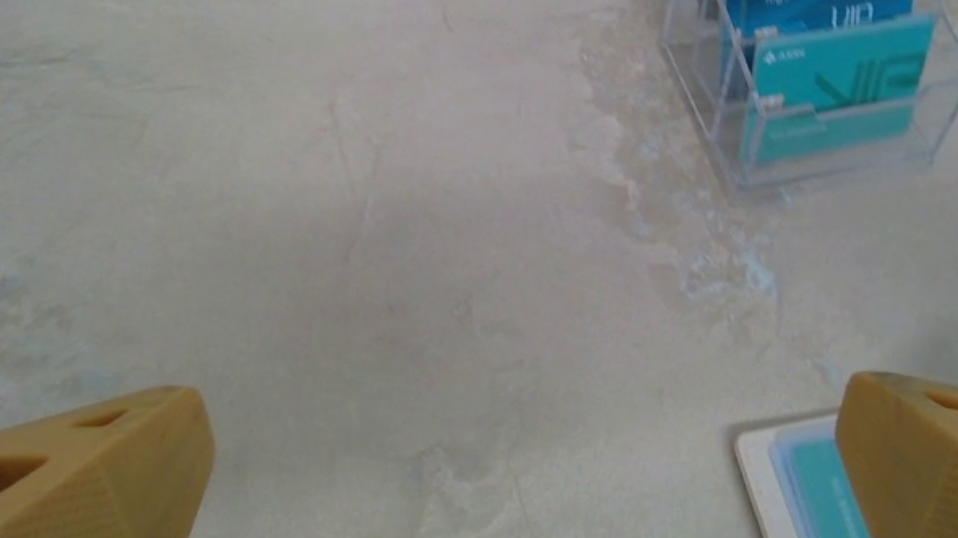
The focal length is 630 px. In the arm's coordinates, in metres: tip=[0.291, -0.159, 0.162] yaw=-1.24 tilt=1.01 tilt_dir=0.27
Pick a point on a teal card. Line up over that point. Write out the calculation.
Teal card: at (816, 78)
Going straight down, the gripper lands at: (478, 493)
Offset right in the image ≈ 0.137 m
Offset up in the image ≈ 0.157 m
Image right, in the arm's axes = (cos(yaw), sin(yaw)) = (cos(-1.24), sin(-1.24)) = (0.325, -0.946)
Image up, in the arm's axes = (-sin(yaw), cos(yaw)) = (0.946, 0.325)
Move = offset right * image right + offset up * image up = 0.137 * (0.325, -0.946) + 0.157 * (0.946, 0.325) = (0.193, -0.079) m
New position = tip + move = (0.291, -0.159) + (0.193, -0.079) = (0.484, -0.238) m
Length of the move = sqrt(0.193^2 + (-0.079)^2) = 0.209 m
Already lined up (within 0.02 m)? 0.209 >= 0.02, so no
